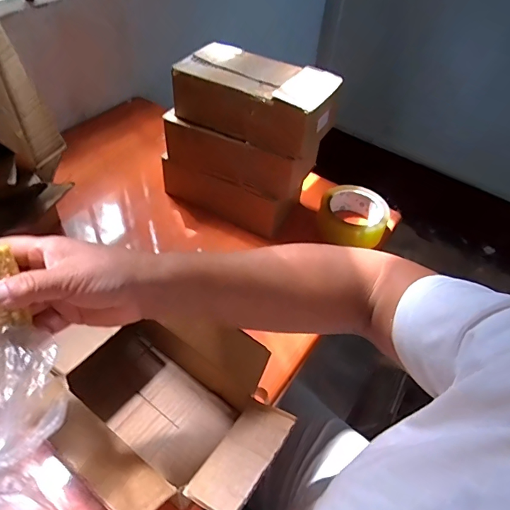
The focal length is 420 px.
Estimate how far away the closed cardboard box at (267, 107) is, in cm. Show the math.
Opposite edges: (171, 72), (335, 114)
Actual size ≈ 23.8 cm
Size in the image = √((335 − 171)² + (114 − 72)²) = 169 px
Distance from the camera = focal length × actual size ÷ size in the image = 420 × 23.8 ÷ 169 = 59.1 cm
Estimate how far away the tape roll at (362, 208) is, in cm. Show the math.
Opposite edges: (317, 216), (390, 216)
Actual size ≈ 11.8 cm
Size in the image = 390 − 317 = 73 px
Distance from the camera = focal length × actual size ÷ size in the image = 420 × 11.8 ÷ 73 = 67.9 cm
